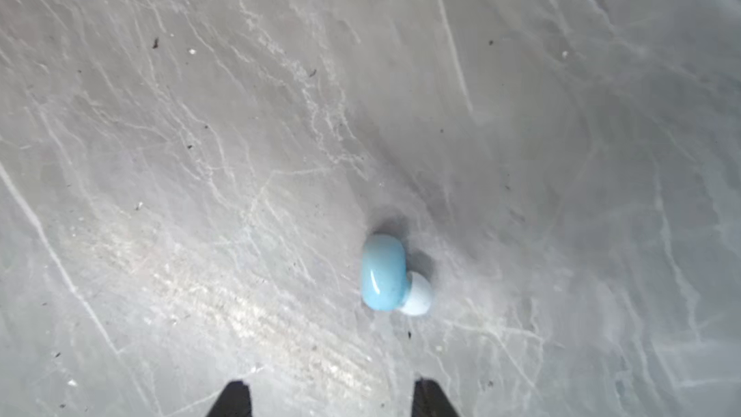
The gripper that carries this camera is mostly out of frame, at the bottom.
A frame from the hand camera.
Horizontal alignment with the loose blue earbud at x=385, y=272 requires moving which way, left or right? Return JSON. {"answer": "right"}
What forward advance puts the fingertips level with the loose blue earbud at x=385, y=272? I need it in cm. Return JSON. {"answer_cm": 4.4}
